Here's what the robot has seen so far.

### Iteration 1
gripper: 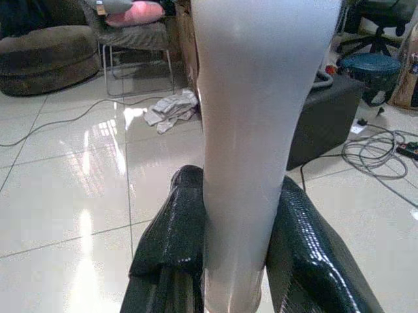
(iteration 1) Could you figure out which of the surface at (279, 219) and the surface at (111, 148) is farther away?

The surface at (111, 148).


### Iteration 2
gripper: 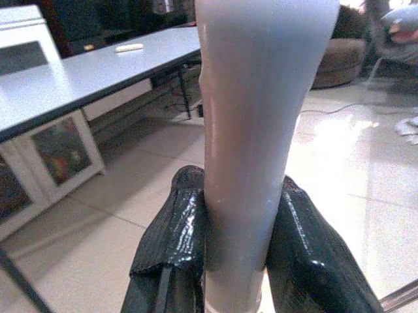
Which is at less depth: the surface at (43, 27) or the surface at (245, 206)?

The surface at (245, 206).

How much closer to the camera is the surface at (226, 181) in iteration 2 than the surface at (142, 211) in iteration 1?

89.8cm.

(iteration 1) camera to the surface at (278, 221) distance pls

7.0cm.

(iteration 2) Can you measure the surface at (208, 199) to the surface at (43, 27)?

144.8cm.

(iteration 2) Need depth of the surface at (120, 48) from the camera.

118.0cm.

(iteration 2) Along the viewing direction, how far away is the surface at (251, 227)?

6.9cm.

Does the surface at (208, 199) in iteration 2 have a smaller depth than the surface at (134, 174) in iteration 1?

Yes.

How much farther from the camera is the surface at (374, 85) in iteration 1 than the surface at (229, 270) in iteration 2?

113.0cm.

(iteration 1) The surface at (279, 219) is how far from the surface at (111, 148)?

131.1cm.

